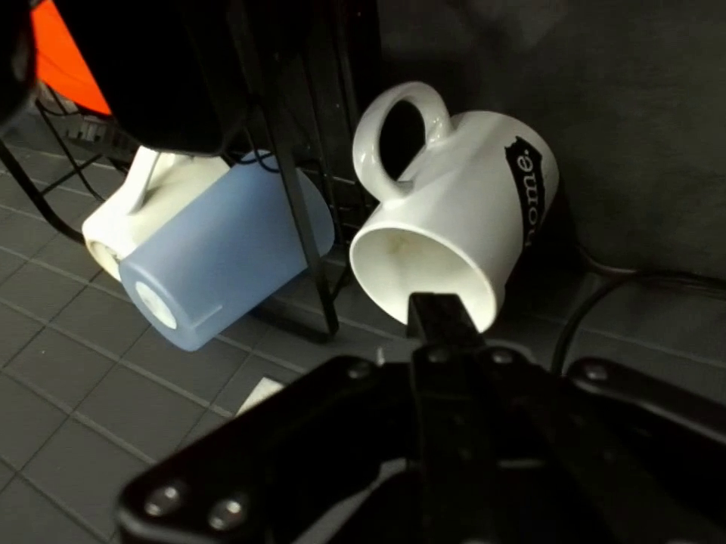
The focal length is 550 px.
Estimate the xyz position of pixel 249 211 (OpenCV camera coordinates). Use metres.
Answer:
(-0.072, -0.039, 0.352)

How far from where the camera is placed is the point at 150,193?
378 millimetres

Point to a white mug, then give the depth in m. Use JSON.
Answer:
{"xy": [470, 189], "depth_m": 0.282}

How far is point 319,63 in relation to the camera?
0.997 feet

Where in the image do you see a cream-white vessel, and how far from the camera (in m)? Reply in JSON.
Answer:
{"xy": [176, 193], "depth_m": 0.375}

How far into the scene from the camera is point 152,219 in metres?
0.362

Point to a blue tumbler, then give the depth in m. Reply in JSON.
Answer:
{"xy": [233, 250], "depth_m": 0.339}

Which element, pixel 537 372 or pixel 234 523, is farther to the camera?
pixel 537 372

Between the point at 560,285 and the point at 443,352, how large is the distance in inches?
10.52

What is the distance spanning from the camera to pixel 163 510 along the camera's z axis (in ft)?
0.262

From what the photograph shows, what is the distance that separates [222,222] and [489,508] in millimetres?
295

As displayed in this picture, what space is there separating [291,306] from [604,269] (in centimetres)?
21.4

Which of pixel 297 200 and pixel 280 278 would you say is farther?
pixel 280 278

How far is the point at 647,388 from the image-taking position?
117mm

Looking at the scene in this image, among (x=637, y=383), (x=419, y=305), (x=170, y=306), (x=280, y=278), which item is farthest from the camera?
(x=280, y=278)

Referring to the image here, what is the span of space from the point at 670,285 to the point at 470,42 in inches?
7.48

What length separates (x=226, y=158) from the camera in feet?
1.319

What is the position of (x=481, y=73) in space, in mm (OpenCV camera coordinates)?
(66, -112, 315)

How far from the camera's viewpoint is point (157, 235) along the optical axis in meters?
0.336

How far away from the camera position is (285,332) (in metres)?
0.394
